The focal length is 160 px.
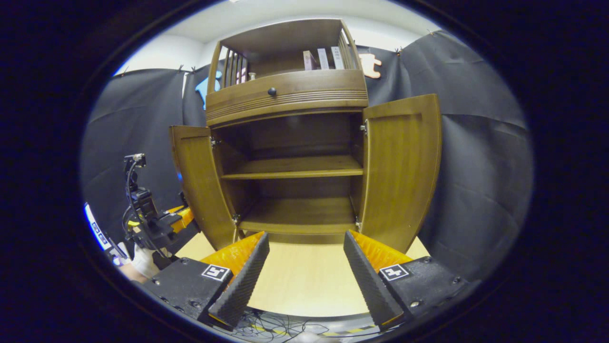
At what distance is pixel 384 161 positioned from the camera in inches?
14.71

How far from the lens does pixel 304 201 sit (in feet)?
3.05

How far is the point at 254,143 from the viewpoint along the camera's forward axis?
856 millimetres

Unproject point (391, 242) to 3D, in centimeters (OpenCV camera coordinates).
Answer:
(23.0, 20.6, 32.8)

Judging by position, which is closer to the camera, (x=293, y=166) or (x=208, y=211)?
(x=208, y=211)

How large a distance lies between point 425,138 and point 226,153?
68.5 cm

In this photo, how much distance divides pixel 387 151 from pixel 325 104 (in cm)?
24.6

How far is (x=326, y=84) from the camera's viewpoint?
0.41 m

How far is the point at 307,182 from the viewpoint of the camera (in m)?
0.95

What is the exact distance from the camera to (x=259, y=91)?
1.385ft

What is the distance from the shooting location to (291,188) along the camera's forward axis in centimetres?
96.8

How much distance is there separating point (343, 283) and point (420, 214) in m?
0.42

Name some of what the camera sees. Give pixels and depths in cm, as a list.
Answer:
- brown wooden shoe cabinet (290, 95): 42.4 cm
- round knob (271, 91): 41.2 cm

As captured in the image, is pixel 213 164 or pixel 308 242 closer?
pixel 213 164

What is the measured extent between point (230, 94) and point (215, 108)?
0.275 ft

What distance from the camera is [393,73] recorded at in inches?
31.66

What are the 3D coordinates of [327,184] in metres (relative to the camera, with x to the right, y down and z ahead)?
(0.130, 0.063, 0.944)

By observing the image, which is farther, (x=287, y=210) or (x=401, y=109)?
(x=287, y=210)
